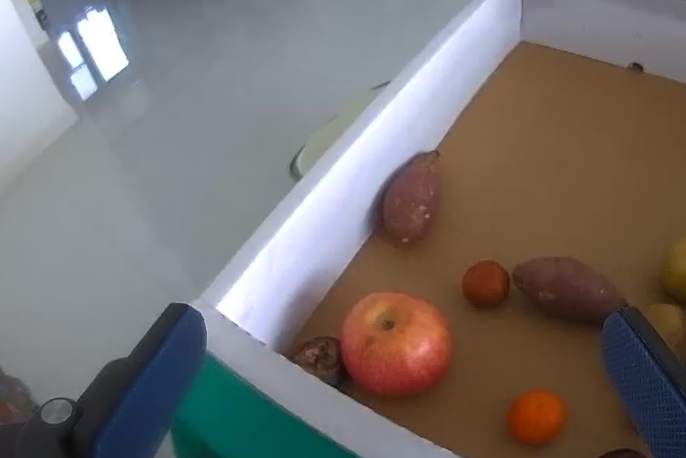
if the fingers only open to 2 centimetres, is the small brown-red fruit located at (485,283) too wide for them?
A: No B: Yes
B
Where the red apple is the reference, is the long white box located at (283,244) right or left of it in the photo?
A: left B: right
A
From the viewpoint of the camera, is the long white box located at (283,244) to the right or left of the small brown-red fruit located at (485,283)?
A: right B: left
B
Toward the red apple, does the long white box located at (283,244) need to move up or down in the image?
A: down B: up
A
